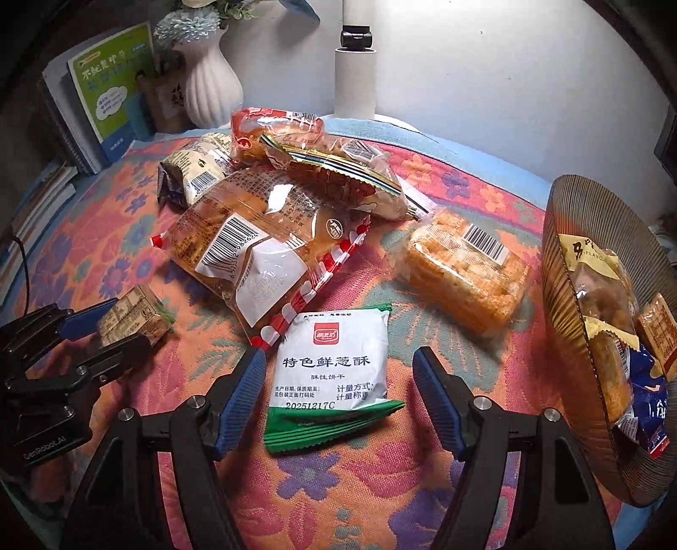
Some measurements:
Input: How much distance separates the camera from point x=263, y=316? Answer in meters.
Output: That's 0.121 m.
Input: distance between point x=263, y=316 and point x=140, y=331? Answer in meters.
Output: Somewhere around 0.083 m.
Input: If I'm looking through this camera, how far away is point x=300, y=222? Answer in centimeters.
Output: It's 13.7 cm away.
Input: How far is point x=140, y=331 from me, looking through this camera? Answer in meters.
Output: Roughly 0.121 m.
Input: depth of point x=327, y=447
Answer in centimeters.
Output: Its depth is about 11.4 cm.
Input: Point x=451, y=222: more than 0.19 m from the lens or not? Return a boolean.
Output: False
